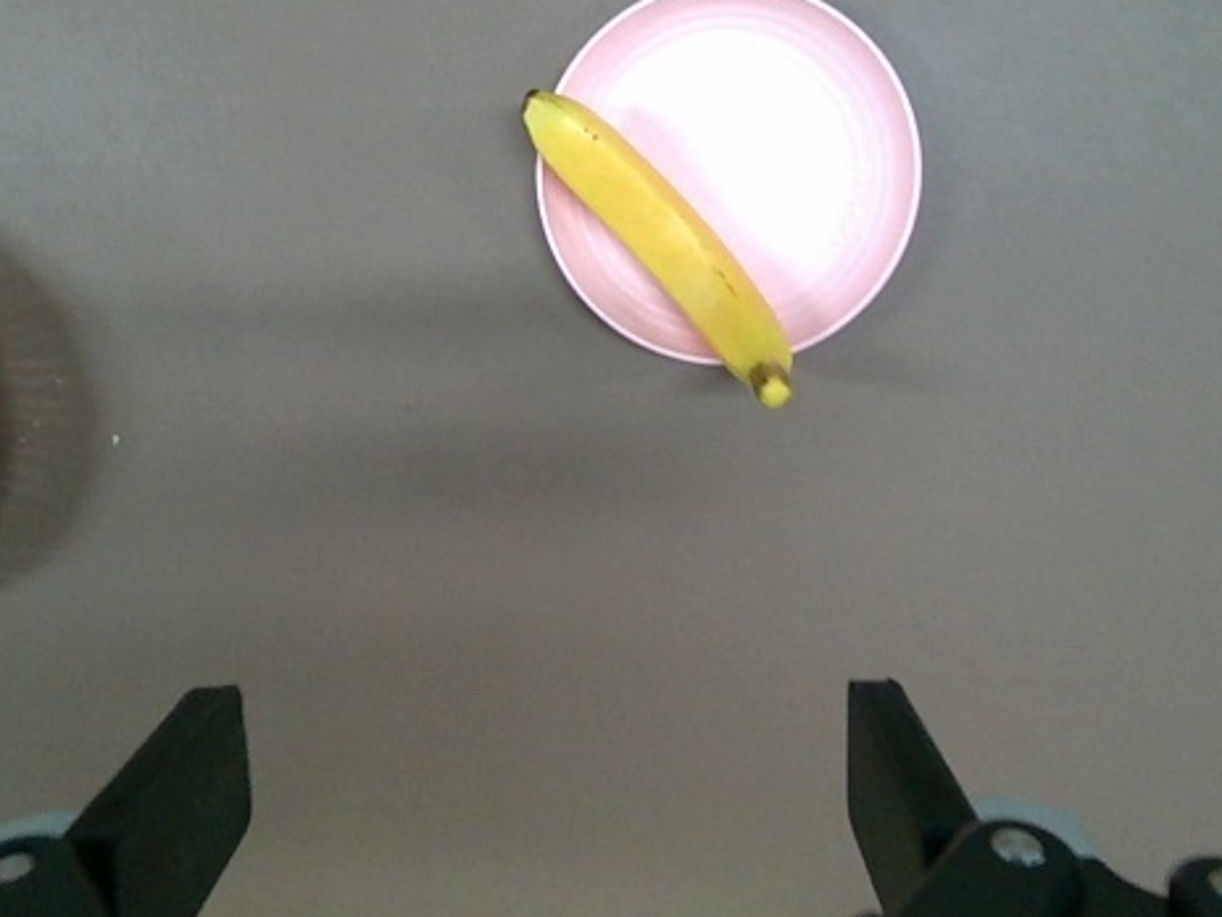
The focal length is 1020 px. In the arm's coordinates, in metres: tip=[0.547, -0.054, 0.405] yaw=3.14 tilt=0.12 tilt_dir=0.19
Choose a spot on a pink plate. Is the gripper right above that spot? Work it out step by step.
Pink plate: at (757, 98)
Spot straight below the gripper: (673, 338)
Error right in the picture ≈ 0.044 m
Error up in the picture ≈ 0.126 m
Picture right, in the arm's axes = (cos(yaw), sin(yaw)) = (cos(3.14), sin(3.14)) = (-1.000, 0.002)
Picture up, in the arm's axes = (-sin(yaw), cos(yaw)) = (-0.002, -1.000)
Move = error right × picture right + error up × picture up = 0.044 × (-1.000, 0.002) + 0.126 × (-0.002, -1.000) = (-0.044, -0.126) m
New position = tip + move = (0.547, -0.054) + (-0.044, -0.126) = (0.503, -0.180) m
Distance to move = √((-0.044)² + (-0.126)²) = 0.133 m
Lined up (within 0.02 m)? 0.133 ≥ 0.02, so no
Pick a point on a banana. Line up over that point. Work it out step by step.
Banana: at (593, 159)
Spot straight below the gripper: (673, 338)
Error right in the picture ≈ -0.037 m
Error up in the picture ≈ 0.095 m
Picture right, in the arm's axes = (cos(yaw), sin(yaw)) = (cos(3.14), sin(3.14)) = (-1.000, 0.002)
Picture up, in the arm's axes = (-sin(yaw), cos(yaw)) = (-0.002, -1.000)
Move = error right × picture right + error up × picture up = -0.037 × (-1.000, 0.002) + 0.095 × (-0.002, -1.000) = (0.037, -0.095) m
New position = tip + move = (0.547, -0.054) + (0.037, -0.095) = (0.584, -0.149) m
Distance to move = √(0.037² + (-0.095)²) = 0.102 m
Already lined up (within 0.02 m)? 0.102 ≥ 0.02, so no
